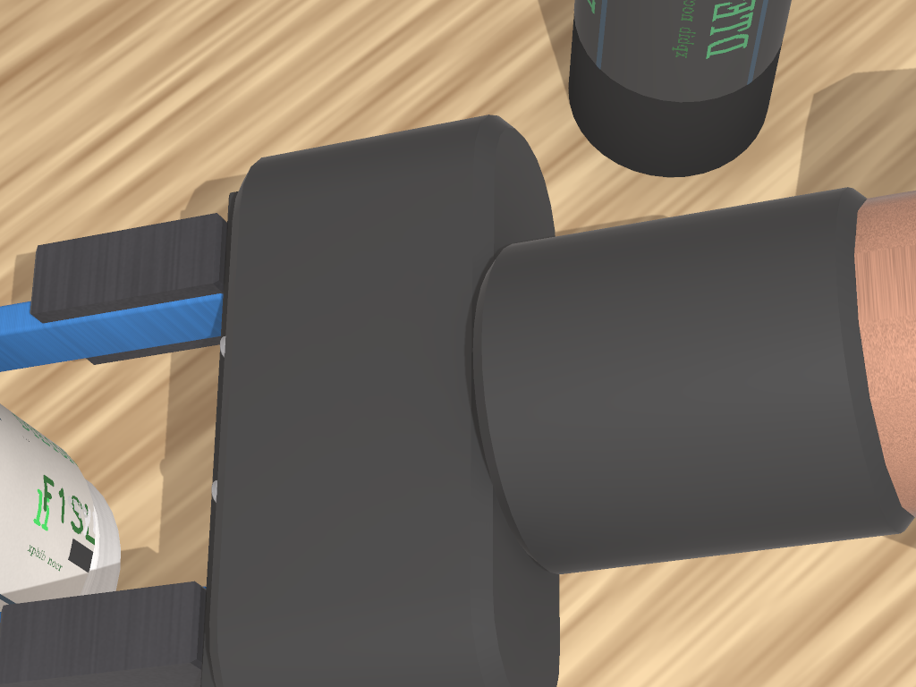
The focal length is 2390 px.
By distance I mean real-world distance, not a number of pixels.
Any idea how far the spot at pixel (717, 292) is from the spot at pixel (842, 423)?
Straight line: 0.035 metres.

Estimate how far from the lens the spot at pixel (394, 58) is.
Looks like 0.719 metres.

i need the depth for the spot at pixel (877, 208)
The depth is 0.470 metres.

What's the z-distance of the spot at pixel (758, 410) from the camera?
It's about 0.458 metres away.

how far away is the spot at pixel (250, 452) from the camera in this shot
It's roughly 0.502 metres from the lens.

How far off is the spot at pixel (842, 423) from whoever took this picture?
0.454 metres or so.

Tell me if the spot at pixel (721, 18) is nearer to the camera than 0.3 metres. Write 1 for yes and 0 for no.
0

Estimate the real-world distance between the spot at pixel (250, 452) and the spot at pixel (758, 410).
About 0.111 metres, straight-line.

